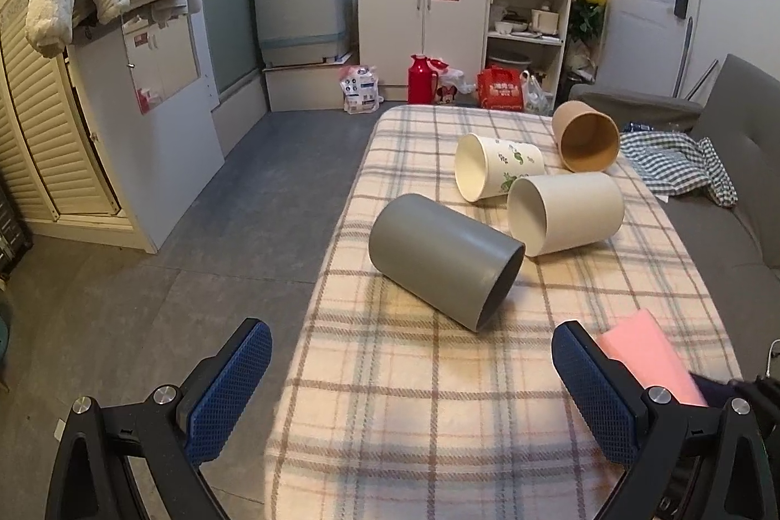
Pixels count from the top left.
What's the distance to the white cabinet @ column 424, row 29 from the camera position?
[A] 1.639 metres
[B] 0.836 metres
A
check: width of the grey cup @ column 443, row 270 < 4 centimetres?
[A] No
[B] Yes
A
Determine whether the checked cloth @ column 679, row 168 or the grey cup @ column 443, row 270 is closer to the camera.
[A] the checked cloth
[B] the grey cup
B
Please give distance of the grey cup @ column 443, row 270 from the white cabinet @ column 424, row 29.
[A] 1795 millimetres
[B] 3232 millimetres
A
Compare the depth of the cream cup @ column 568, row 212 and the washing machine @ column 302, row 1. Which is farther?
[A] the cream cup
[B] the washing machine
B
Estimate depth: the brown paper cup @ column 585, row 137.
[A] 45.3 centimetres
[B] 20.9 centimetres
A
